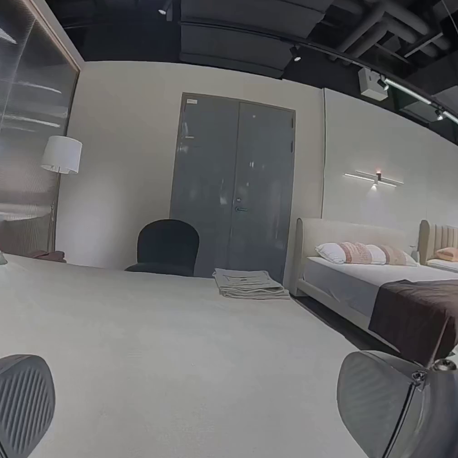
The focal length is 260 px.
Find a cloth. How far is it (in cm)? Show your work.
Pixel: (234, 283)
Edges: (216, 282), (282, 286)
Span in the image = sqrt((282 - 216)^2 + (286 - 282)^2) = 66 px
True span ≈ 29.7 cm
Distance = focal length * true span / span in the image = 260 * 29.7 / 66 = 117.0 cm
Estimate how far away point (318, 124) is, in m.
2.965
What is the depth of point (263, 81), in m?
2.876
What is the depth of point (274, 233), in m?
2.998
